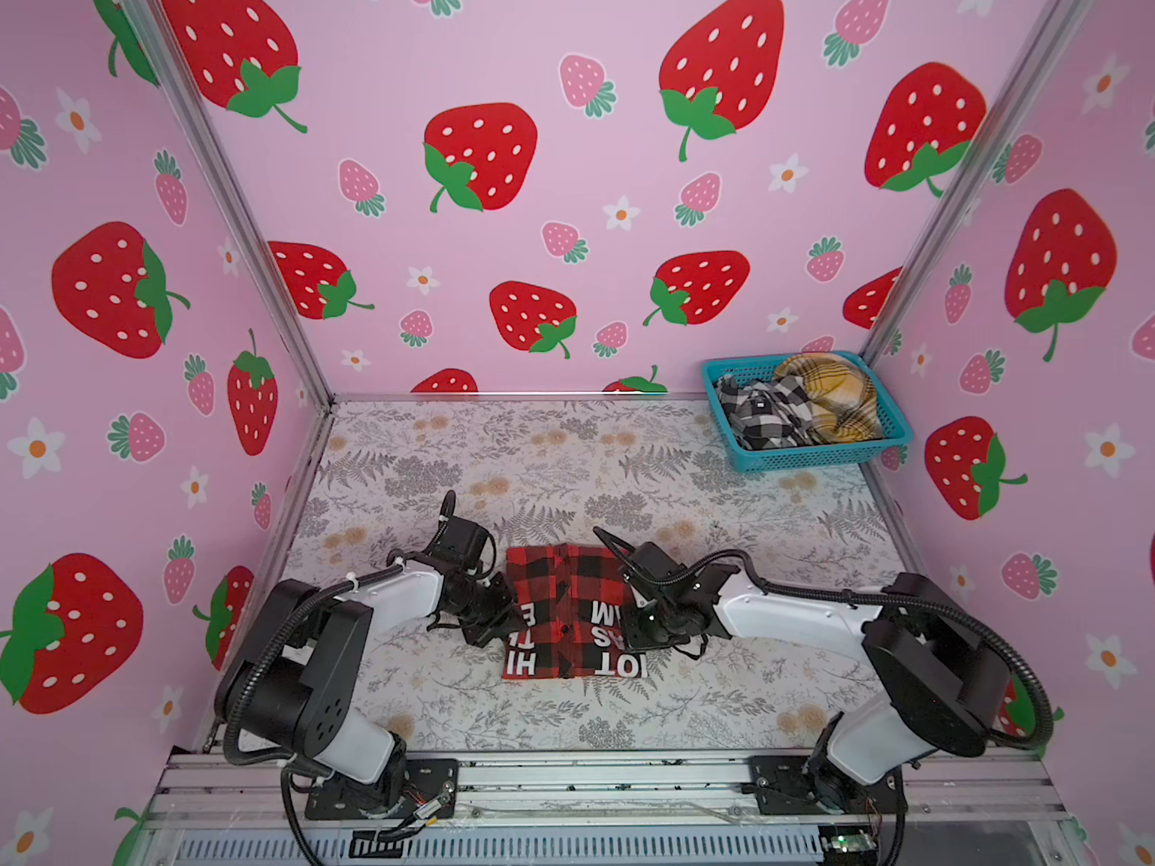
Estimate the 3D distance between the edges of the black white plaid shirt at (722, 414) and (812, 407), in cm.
20.1
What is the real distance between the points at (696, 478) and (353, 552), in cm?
66.8
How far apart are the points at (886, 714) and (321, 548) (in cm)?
88.3
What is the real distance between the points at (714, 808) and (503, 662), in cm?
35.0
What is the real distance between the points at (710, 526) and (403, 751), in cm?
63.2
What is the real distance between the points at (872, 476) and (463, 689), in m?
0.928
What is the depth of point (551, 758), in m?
0.785
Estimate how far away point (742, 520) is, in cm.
103.4
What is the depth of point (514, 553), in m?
0.977
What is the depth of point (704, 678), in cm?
85.2
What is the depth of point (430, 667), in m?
0.865
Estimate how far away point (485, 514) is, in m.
1.046
